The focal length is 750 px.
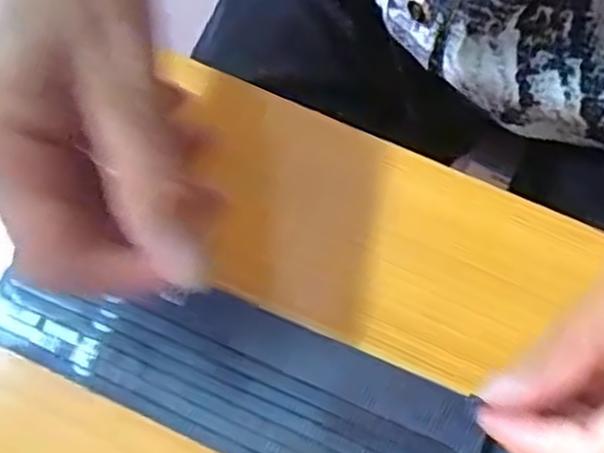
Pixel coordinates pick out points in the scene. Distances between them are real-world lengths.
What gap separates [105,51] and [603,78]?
0.620 feet

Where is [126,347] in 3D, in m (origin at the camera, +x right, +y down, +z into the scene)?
(-0.063, 0.045, 0.286)

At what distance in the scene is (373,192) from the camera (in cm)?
29.1

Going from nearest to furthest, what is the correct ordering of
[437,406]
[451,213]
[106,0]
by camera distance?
[106,0] < [437,406] < [451,213]

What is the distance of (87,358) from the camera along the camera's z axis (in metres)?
0.287

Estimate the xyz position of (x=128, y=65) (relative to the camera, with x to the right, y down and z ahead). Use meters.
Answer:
(-0.045, -0.042, 0.220)

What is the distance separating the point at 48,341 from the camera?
29.3 cm

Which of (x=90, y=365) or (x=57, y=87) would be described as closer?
(x=57, y=87)

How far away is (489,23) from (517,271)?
0.303 feet

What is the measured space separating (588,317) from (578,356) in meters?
0.012

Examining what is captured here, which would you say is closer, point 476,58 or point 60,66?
point 60,66

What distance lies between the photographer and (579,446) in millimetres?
185

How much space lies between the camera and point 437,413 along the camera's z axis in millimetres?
263

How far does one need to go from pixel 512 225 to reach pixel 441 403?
7.7 cm

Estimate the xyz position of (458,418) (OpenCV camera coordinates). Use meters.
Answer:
(0.056, 0.069, 0.260)

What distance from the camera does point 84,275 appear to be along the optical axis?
23.1 cm

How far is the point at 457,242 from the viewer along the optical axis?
29.0 cm

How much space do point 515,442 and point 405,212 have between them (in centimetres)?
11.3

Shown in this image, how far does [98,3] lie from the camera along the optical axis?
0.216 metres

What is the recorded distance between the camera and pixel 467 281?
0.285 metres

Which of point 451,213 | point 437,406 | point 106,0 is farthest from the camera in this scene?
point 451,213
